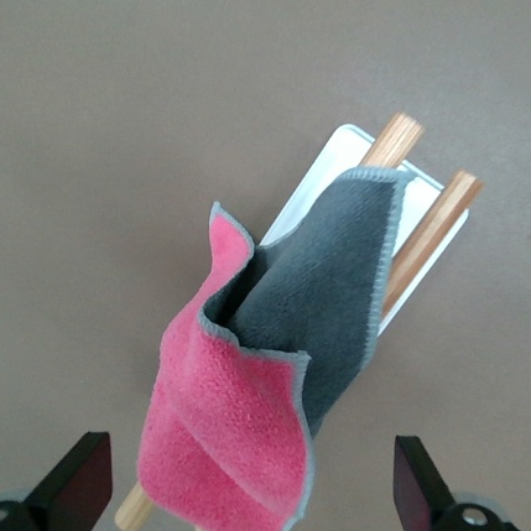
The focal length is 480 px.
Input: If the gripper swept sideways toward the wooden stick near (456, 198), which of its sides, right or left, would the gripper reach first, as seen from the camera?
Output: left
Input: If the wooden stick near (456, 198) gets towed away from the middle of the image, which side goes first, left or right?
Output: right
